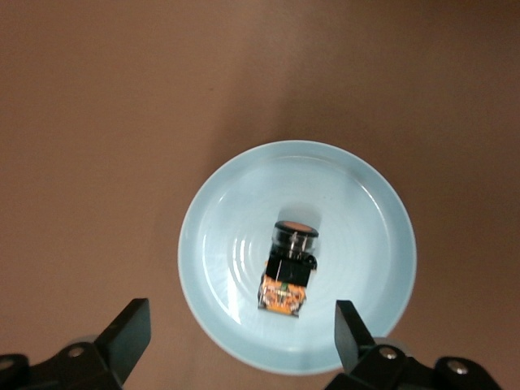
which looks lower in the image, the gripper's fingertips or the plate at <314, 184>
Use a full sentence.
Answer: In the image, the gripper's fingertips appear lower than the plate at <314, 184>.
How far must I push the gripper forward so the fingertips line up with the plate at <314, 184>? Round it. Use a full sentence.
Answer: Along where the gripper points, the separation between its tips and the plate at <314, 184> is 4 inches.
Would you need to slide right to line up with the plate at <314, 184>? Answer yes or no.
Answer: Yes.
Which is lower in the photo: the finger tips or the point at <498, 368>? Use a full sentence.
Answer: In the photo, the point at <498, 368> appears lower than the finger tips.
